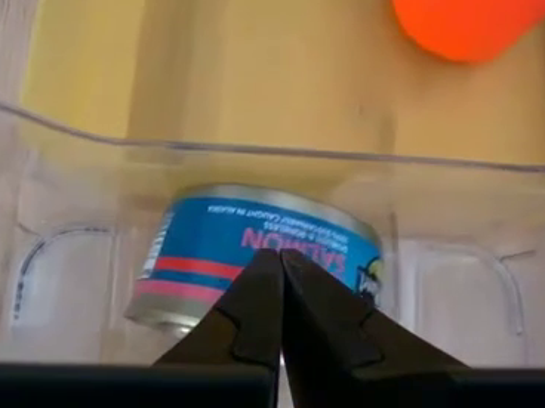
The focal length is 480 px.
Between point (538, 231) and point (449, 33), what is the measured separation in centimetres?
10.5

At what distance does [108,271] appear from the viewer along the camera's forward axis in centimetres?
20.7

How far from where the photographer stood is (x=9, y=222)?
0.205 meters

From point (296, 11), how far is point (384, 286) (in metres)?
0.146

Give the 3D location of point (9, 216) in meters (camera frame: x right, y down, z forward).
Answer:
(-0.117, 0.006, 0.206)

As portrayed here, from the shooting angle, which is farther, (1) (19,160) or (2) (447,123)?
(2) (447,123)

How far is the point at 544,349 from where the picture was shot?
23.1cm

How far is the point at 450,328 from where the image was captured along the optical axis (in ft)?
0.743

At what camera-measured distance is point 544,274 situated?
0.784 feet

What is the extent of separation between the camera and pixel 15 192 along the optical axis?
0.208 meters

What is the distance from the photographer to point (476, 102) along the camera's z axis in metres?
0.254

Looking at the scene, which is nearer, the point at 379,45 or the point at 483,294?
the point at 483,294

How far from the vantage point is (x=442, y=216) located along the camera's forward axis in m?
0.228

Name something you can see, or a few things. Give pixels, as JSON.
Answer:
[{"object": "squat round salmon can", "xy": [221, 240]}]

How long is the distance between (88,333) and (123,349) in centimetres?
1.7

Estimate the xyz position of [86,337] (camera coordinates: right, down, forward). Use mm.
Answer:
(-79, 57, 200)

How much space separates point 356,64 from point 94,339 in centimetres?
18.1

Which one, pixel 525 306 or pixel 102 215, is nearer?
pixel 102 215
